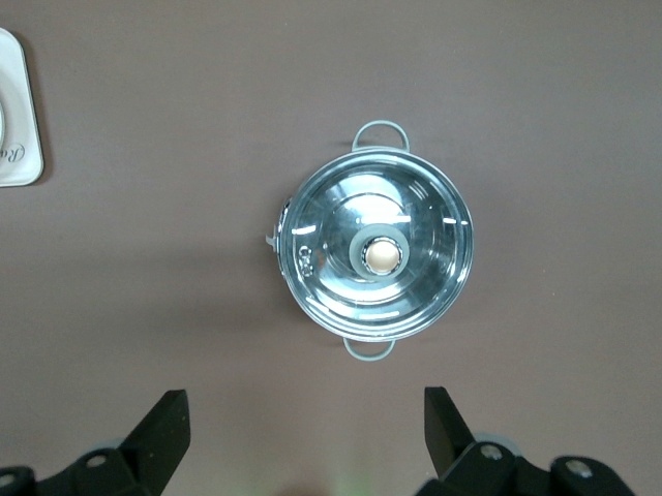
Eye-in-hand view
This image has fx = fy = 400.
Query: what depth is the spot at pixel <196, 63> at
Reply in plain English.
Result: 57.9cm, roughly.
Query: how far away is the spot at pixel <38, 396> from the camera in this shot
Reply in plain English.
Result: The depth is 64.6cm.
Query: How far does the spot at pixel <209, 169> lie from the point of view of this shot? Reply in plain English.
Result: Looks like 60.1cm.
Query: Give me the depth of the spot at pixel <432, 16>. Reply in plain English.
Result: Maybe 57.2cm.
Query: Could you work out the distance between the spot at pixel <432, 16> and the spot at pixel <551, 403>? Reply in plain English.
Result: ~63.7cm
Query: Range to the spot at pixel <217, 69>? Reply in plain English.
Result: It's about 58.1cm away.
Query: i need the depth for the spot at pixel <168, 43>
Reply in plain English.
Result: Looks like 57.5cm.
Query: Quick one: depth of the spot at pixel <551, 403>? Reply in plain English.
Result: I'd estimate 65.7cm.
